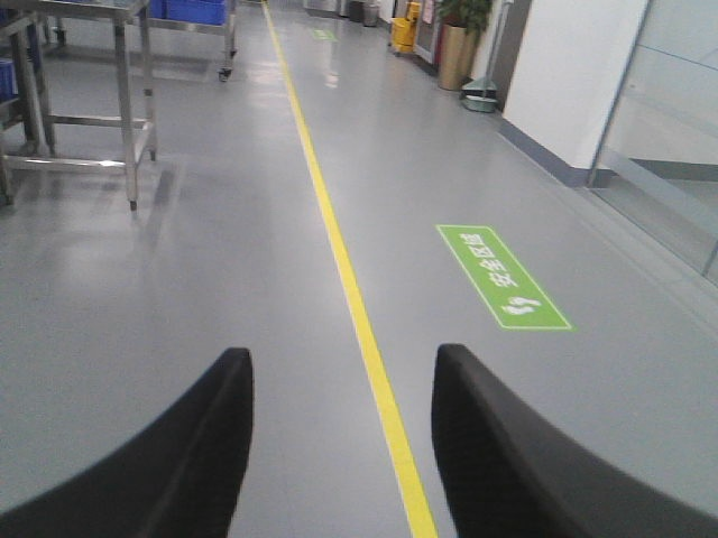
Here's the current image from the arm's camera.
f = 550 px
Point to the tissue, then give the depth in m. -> No tissue visible.
